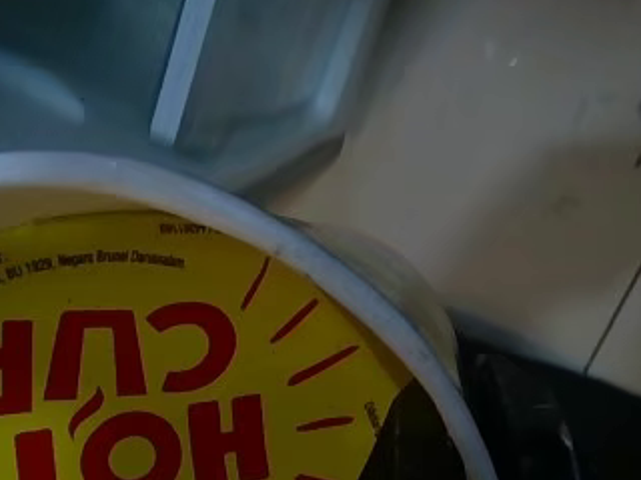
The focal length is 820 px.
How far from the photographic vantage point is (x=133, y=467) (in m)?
0.110

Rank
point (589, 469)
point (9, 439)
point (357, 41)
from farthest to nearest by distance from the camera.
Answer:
point (357, 41) > point (9, 439) > point (589, 469)

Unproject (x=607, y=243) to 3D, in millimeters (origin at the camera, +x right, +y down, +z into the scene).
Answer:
(212, 2, 592)

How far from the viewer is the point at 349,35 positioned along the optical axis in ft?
1.780

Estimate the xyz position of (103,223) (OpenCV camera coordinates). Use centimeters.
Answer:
(-2.5, -0.2, 10.1)

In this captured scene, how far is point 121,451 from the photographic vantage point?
0.110m

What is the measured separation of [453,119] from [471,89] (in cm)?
2.5

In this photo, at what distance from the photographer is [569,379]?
61.5cm

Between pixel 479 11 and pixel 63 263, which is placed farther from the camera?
pixel 479 11

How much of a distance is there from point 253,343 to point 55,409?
0.026 meters

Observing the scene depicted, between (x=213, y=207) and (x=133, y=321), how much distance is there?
3.8 centimetres

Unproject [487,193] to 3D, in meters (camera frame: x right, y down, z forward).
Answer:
(0.124, -0.034, 0.603)

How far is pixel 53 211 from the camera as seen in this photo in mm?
94

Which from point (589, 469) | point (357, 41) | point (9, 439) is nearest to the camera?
point (589, 469)

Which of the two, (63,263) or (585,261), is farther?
(585,261)

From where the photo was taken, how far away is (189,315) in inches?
4.23

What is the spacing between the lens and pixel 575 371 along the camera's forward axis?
621mm

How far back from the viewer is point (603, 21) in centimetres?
55.7

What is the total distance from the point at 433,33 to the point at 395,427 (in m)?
0.524

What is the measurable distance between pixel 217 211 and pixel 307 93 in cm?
44.6

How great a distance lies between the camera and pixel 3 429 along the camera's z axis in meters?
0.108

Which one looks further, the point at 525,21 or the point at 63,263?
the point at 525,21
